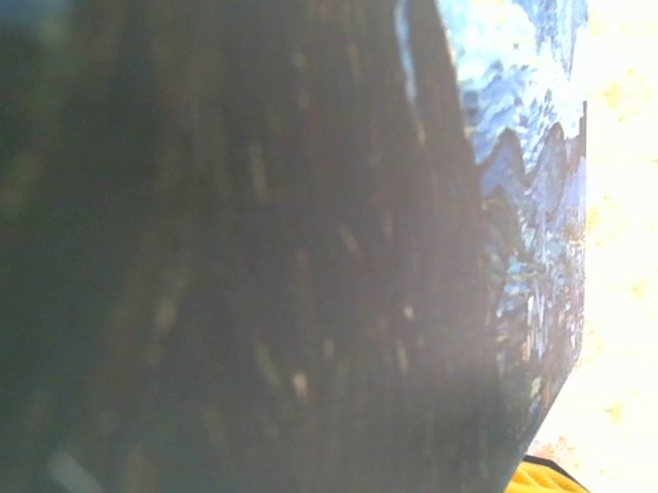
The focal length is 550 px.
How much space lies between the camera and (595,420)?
0.624 metres

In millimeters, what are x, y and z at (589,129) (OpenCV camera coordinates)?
(297, -133, 639)

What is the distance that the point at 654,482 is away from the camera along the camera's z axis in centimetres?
60.2

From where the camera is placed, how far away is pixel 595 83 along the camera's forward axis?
63.9 cm

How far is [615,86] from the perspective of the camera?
0.631 m

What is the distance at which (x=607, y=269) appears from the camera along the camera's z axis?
0.627 m

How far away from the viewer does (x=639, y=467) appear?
607 mm

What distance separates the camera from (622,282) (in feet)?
2.037

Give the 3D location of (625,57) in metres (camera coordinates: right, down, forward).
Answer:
(0.329, -0.210, 0.629)

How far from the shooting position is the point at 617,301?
0.622 meters

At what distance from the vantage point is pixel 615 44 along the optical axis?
0.633 m
